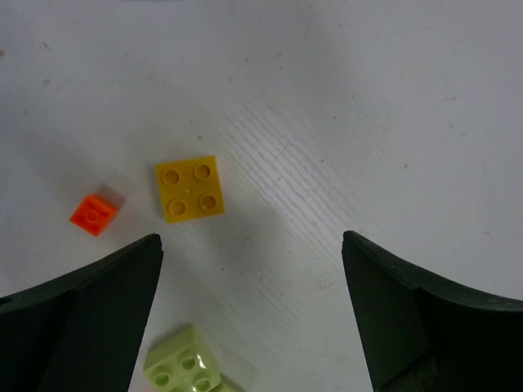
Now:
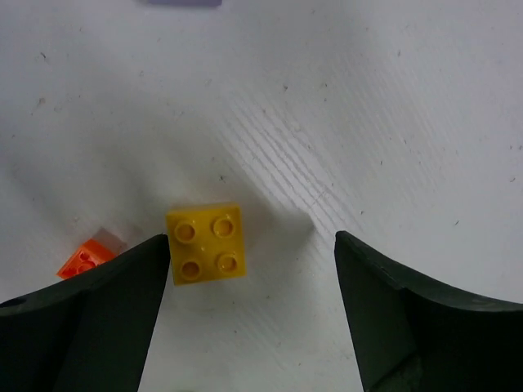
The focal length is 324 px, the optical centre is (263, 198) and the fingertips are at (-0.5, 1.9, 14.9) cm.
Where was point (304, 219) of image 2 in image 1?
[272, 168]
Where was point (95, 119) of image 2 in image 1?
[91, 94]
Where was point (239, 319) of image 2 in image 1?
[224, 257]
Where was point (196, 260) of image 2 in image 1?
[182, 200]
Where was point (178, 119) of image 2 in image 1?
[159, 90]
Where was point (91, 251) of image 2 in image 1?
[96, 200]
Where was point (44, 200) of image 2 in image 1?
[54, 162]
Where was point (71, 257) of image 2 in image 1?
[80, 206]
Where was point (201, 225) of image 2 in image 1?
[184, 171]
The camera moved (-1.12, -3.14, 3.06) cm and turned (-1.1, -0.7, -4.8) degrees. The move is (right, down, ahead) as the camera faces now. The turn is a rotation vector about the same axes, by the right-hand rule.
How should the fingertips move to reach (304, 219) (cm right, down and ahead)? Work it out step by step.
In image 1: (272, 168)
Lens distortion: small
Corrected for the turn = (272, 168) rotated by (1.1, 0.7, 4.8) degrees = (279, 163)
Parallax in y = 163 - 219 = -56 px
Pixels from centre = 163 - 198 = -35 px
Depth = (focal length * move down - pixels from centre * move ahead) / parallax = (324 * (-3.14) - (-35) * 3.06) / (-56) = (-1017.36 - (-107.1)) / (-56) = -910.26 / (-56) = 16.3 cm
Right of the camera = (x - centre x) * depth / focal length = (304 - 263) * 16.3 / 324 = 2.1 cm
Down from the camera = (y - centre y) * depth / focal length = (219 - 198) * 16.3 / 324 = 1.1 cm
From the fingertips = (right, down, depth) - fingertips = (2.1, 1.1, 16.3) - (-0.5, 1.9, 14.9) = (2.6, -0.8, 1.4) cm
Between the fingers? no
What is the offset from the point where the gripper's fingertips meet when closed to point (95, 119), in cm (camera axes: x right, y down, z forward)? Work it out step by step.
In image 1: (91, 94)
Lens distortion: small
Corrected for the turn = (91, 94) rotated by (1.1, 0.7, 4.8) degrees = (104, 74)
Parallax in y = 74 - 119 = -45 px
Pixels from centre = 74 - 198 = -124 px
Depth = (focal length * move down - pixels from centre * move ahead) / parallax = (324 * (-3.14) - (-124) * 3.06) / (-45) = (-1017.36 - (-379.44)) / (-45) = -637.92 / (-45) = 14.2 cm
Right of the camera = (x - centre x) * depth / focal length = (95 - 263) * 14.2 / 324 = -7.4 cm
Down from the camera = (y - centre y) * depth / focal length = (119 - 198) * 14.2 / 324 = -3.5 cm
From the fingertips = (right, down, depth) - fingertips = (-7.4, -3.5, 14.2) - (-0.5, 1.9, 14.9) = (-6.9, -5.4, -0.7) cm
Between the fingers? no
